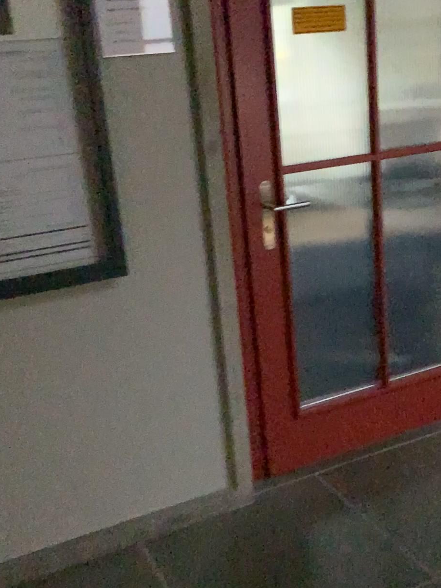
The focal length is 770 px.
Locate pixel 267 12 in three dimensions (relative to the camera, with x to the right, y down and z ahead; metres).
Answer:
(0.15, -0.89, 2.40)

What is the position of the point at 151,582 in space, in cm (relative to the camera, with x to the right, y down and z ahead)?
(-20, 84, 228)

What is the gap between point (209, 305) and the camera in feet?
8.06

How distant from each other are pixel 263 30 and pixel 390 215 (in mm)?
1735

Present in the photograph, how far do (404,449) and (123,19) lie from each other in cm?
182

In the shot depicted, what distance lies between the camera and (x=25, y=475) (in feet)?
7.69

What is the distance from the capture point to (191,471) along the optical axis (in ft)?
8.49

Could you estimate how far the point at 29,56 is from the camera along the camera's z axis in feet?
6.79

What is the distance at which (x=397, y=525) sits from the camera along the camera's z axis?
2.43 meters

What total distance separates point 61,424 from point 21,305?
394mm

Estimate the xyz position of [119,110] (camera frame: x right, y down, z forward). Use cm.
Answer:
(-29, -52, 218)

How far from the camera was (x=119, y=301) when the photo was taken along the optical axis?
2.34m

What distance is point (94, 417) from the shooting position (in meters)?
2.39

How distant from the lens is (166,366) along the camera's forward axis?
2.45 m

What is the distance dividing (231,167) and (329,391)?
0.98 metres

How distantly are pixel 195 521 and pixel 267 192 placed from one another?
43.7 inches

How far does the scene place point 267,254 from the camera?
2.57 meters

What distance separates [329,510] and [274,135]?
126 cm
